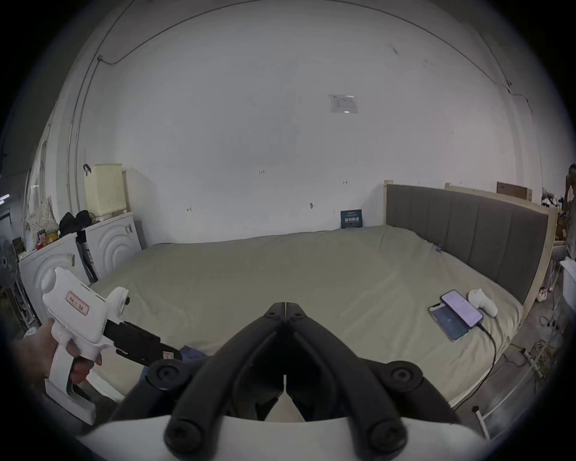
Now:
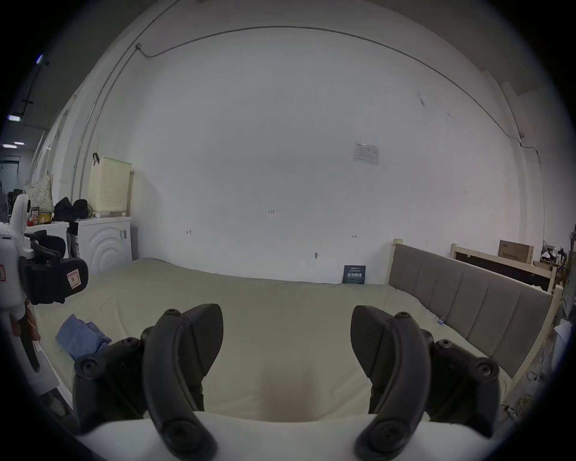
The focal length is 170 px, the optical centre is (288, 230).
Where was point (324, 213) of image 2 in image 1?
[311, 165]
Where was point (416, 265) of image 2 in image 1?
[407, 200]
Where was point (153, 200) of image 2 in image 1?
[149, 189]
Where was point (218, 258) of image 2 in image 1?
[220, 226]
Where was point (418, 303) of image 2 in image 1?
[415, 235]
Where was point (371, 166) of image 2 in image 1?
[350, 115]
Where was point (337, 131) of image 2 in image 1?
[311, 87]
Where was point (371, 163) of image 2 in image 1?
[350, 112]
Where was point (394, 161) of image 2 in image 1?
[373, 108]
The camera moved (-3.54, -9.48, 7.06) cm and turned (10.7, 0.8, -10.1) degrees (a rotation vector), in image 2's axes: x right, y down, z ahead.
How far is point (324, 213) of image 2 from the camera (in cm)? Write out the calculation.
Same point in image 1: (311, 165)
Lens distortion: small
Corrected for the turn = (311, 165) rotated by (-10.7, -0.8, 10.1) degrees = (315, 204)
Shift in x = 315 - 324 = -9 px, too small to triangulate
Estimated depth ≈ 114.8 cm
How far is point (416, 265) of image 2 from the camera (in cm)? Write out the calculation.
Same point in image 1: (407, 200)
Lens distortion: too large to triangulate
Estimated depth ≈ 81.0 cm
